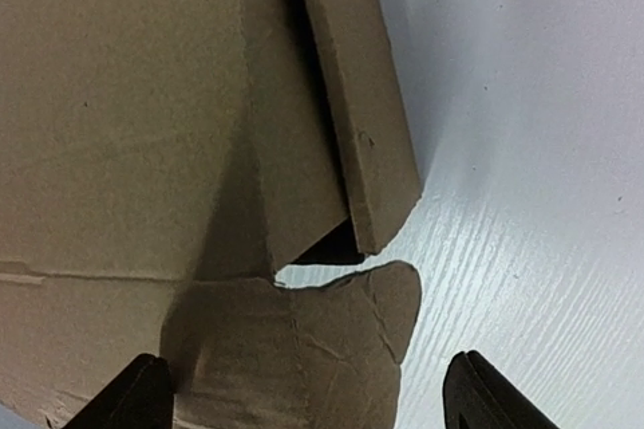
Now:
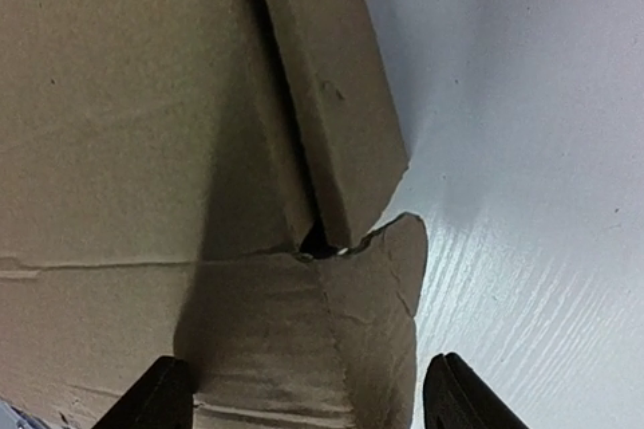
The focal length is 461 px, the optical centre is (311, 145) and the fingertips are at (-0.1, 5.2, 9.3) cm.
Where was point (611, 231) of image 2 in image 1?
[616, 216]
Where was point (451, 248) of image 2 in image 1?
[480, 231]
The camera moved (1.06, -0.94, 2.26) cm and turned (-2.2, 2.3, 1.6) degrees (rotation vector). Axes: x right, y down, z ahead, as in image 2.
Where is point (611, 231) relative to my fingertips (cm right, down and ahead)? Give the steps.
Same point in image 1: (616, 216)
Lens distortion: noticeable, but triangulation still works here
Without the rotation = (616, 216) rotated by (2.2, -2.3, -1.6) degrees = (590, 188)
Disparity in y = 188 - 231 = -43 px
Pixels from centre = 188 - 145 = 43 px
Depth = (focal length * move down - pixels from centre * move ahead) / disparity = (461 * (-0.94) - 43 * 2.26) / (-43) = (-433.34 - 97.18) / (-43) = -530.52 / (-43) = 12.3 cm
Right of the camera ≈ 9.5 cm
Down from the camera ≈ 2.7 cm
Offset = (right, down, depth) - fingertips = (9.5, 2.7, 12.3) - (-0.1, 5.2, 9.3) = (9.6, -2.5, 3.0) cm
Is that point where the fingertips would close? no
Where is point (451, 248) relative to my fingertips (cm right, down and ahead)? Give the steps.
Same point in image 1: (480, 231)
Lens distortion: small
Without the rotation = (480, 231) rotated by (2.2, -2.3, -1.6) degrees = (460, 207)
Disparity in y = 207 - 248 = -41 px
Pixels from centre = 207 - 145 = 62 px
Depth = (focal length * move down - pixels from centre * move ahead) / disparity = (461 * (-0.94) - 62 * 2.26) / (-41) = (-433.34 - 140.12) / (-41) = -573.46 / (-41) = 14.0 cm
Right of the camera ≈ 4.5 cm
Down from the camera ≈ 3.3 cm
Offset = (right, down, depth) - fingertips = (4.5, 3.3, 14.0) - (-0.1, 5.2, 9.3) = (4.6, -1.9, 4.7) cm
Is that point where the fingertips would close? no
